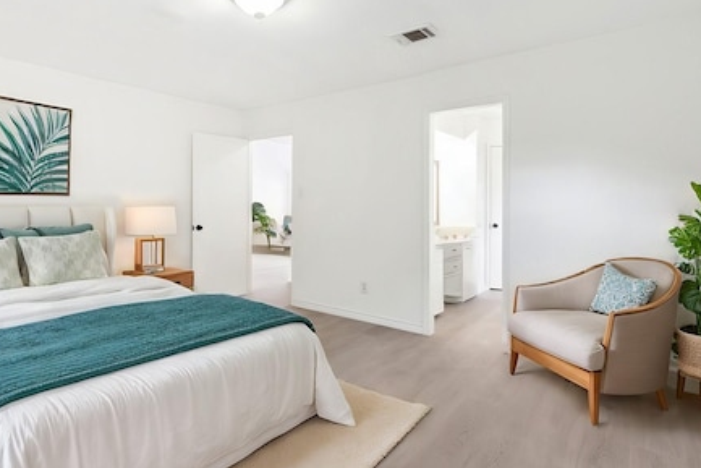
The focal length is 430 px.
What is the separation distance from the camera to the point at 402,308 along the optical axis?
447 centimetres

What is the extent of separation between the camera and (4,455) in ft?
4.29

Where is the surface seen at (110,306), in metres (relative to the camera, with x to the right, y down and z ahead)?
(-1.52, 0.46, 2.57)

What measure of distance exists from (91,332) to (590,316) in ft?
10.1

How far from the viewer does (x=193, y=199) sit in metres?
4.87

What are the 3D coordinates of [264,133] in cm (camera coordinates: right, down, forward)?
(-113, -131, 535)

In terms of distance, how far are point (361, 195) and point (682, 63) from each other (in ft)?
8.88

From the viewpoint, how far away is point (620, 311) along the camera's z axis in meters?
2.76

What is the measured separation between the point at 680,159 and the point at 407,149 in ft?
6.68

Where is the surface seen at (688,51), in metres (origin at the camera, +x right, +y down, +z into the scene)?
(2.22, -1.24, 3.09)

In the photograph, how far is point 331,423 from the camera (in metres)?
2.58

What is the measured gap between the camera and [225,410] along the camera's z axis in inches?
78.1

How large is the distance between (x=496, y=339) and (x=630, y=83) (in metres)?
2.36

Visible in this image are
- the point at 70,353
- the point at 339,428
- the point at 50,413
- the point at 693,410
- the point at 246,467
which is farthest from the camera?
the point at 693,410

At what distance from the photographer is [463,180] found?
611 cm

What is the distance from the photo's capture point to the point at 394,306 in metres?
4.53

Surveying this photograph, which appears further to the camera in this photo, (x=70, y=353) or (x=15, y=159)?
(x=15, y=159)

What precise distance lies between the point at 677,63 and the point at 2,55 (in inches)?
202

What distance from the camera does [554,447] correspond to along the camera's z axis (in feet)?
8.25

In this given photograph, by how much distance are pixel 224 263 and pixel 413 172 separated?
8.56ft

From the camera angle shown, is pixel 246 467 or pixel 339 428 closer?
pixel 246 467

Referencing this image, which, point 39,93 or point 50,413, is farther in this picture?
point 39,93

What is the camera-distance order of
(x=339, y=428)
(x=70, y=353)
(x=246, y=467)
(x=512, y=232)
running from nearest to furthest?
(x=70, y=353), (x=246, y=467), (x=339, y=428), (x=512, y=232)
